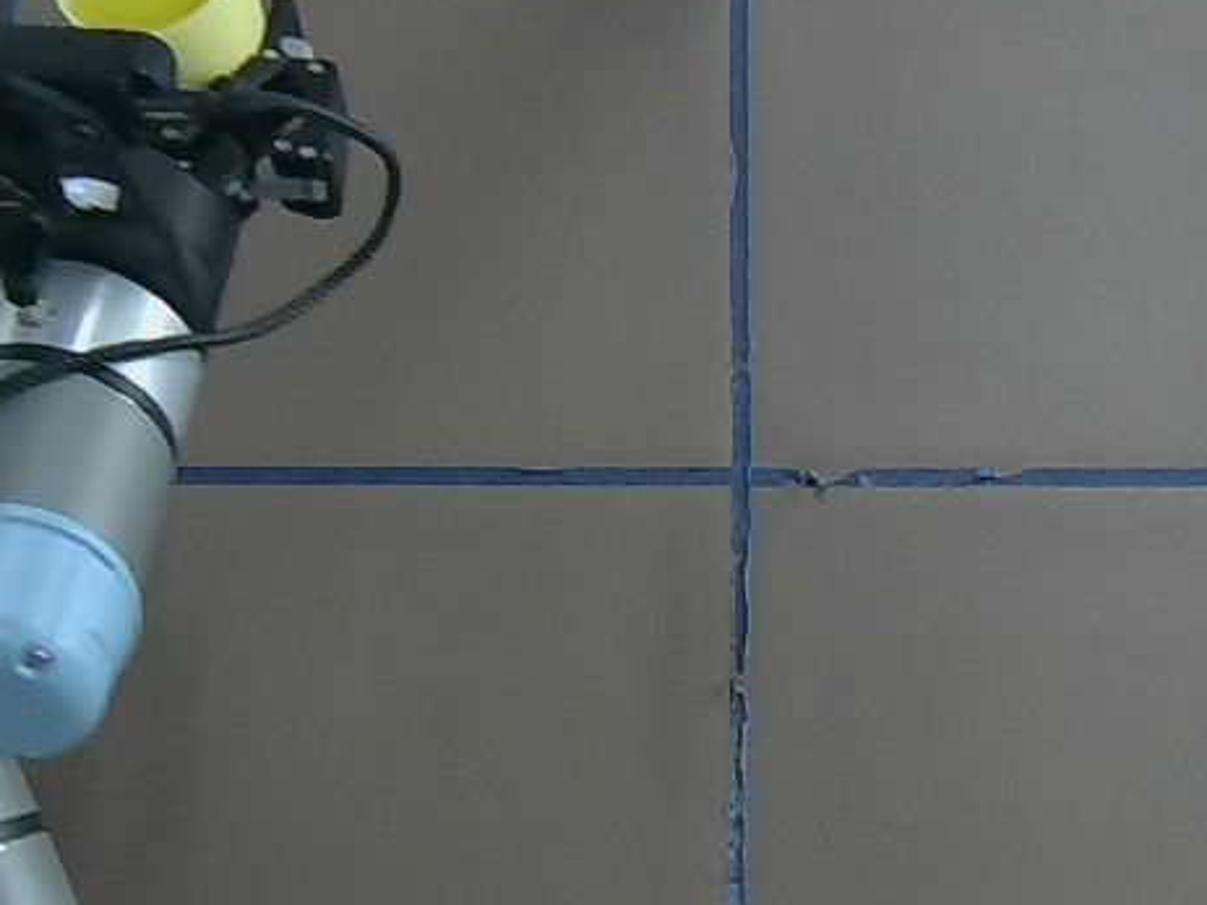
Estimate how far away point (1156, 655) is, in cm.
86.5
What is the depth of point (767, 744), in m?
0.850
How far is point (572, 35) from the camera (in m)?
0.989
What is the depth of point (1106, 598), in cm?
87.8
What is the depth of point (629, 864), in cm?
82.8
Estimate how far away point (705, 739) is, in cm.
84.8
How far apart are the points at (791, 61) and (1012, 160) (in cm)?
13.2
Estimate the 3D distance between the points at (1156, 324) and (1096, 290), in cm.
3.5
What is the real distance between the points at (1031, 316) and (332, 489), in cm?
36.1
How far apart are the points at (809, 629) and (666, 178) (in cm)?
27.0
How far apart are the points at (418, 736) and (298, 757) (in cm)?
5.6
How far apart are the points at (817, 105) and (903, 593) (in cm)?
28.7
